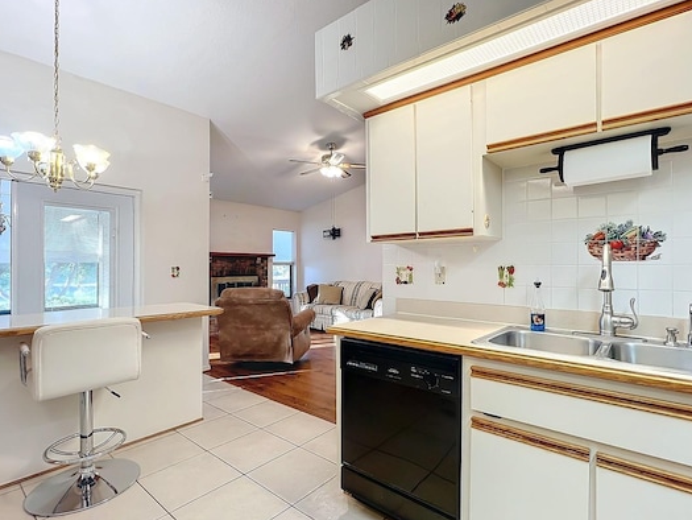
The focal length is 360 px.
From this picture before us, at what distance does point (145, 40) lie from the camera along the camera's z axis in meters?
2.96

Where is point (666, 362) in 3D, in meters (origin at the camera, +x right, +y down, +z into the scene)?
(1.32, 0.42, 1.41)

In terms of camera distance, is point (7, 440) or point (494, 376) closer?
point (494, 376)

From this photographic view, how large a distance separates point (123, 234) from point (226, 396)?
1.95 m

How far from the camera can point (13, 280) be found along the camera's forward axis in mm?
3099

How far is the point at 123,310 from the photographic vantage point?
2545mm

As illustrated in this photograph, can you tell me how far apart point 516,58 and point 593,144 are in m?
0.52

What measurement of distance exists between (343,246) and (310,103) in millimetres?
4121

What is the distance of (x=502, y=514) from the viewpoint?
4.29 ft

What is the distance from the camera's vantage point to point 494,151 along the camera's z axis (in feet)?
5.59

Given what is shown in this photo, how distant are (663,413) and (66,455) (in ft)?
9.57

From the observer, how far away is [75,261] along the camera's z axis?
3481 millimetres

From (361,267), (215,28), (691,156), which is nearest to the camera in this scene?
(691,156)

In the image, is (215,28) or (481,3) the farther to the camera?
(215,28)

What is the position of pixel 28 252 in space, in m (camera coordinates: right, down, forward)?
(-2.75, -0.06, 3.17)

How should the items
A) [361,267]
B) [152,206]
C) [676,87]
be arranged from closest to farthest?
[676,87], [152,206], [361,267]

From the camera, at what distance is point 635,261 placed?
1.59m

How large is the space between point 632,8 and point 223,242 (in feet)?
22.9

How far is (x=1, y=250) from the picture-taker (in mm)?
3151

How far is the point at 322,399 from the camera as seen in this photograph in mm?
3355

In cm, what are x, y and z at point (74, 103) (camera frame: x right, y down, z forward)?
(-243, -140, 330)

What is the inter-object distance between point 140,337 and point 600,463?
2172 mm

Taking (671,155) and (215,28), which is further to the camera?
(215,28)
